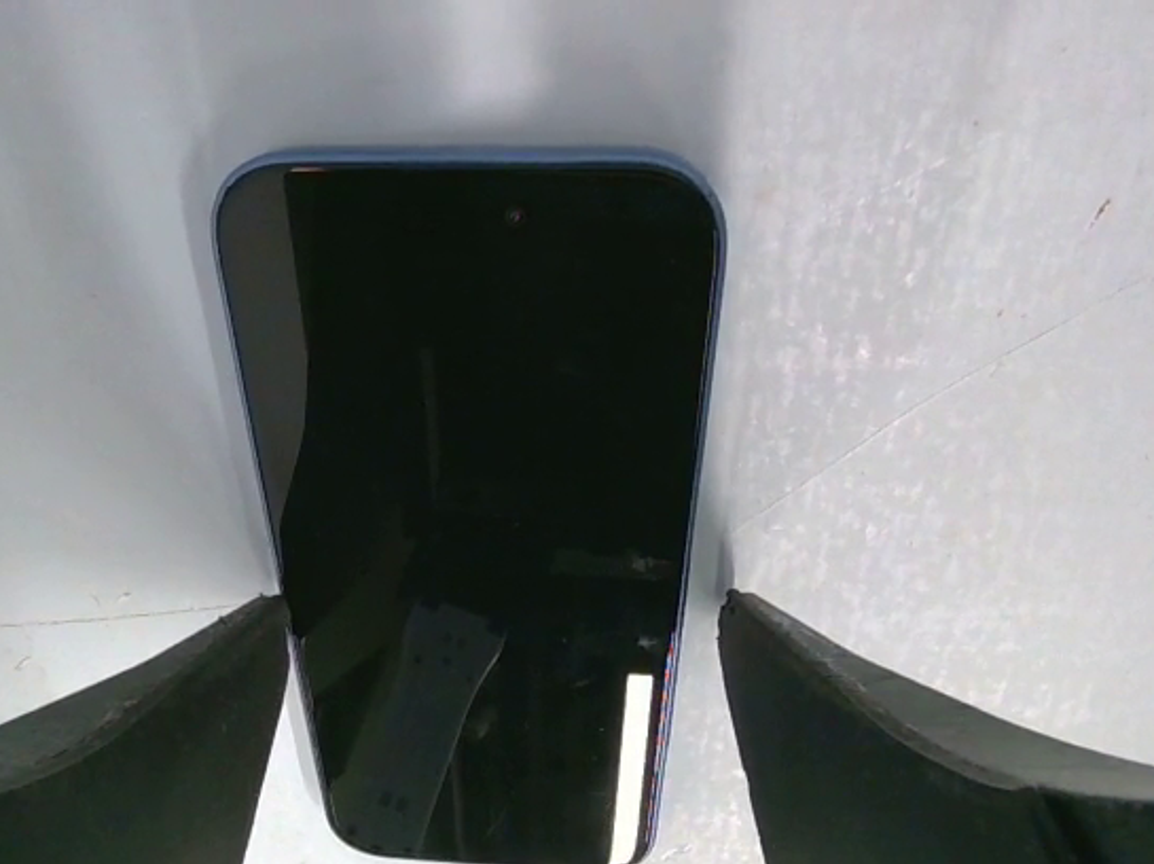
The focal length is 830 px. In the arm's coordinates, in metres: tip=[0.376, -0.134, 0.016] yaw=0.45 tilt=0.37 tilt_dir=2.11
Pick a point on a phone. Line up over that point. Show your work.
Phone: at (483, 509)
Where the gripper would land: (500, 613)
Offset right in the picture ≈ -0.003 m
Offset up in the picture ≈ 0.024 m
Picture right, in the arm's axes = (cos(yaw), sin(yaw)) = (cos(0.45), sin(0.45)) = (0.900, 0.435)
Picture up, in the arm's axes = (-sin(yaw), cos(yaw)) = (-0.435, 0.900)
Move = offset right * picture right + offset up * picture up = -0.003 * (0.900, 0.435) + 0.024 * (-0.435, 0.900) = (-0.013, 0.020) m
New position = tip + move = (0.376, -0.134) + (-0.013, 0.020) = (0.363, -0.114) m
Distance to move = sqrt((-0.013)^2 + 0.020^2) = 0.024 m
Lined up to begin with (within 0.02 m)? 0.024 >= 0.02, so no
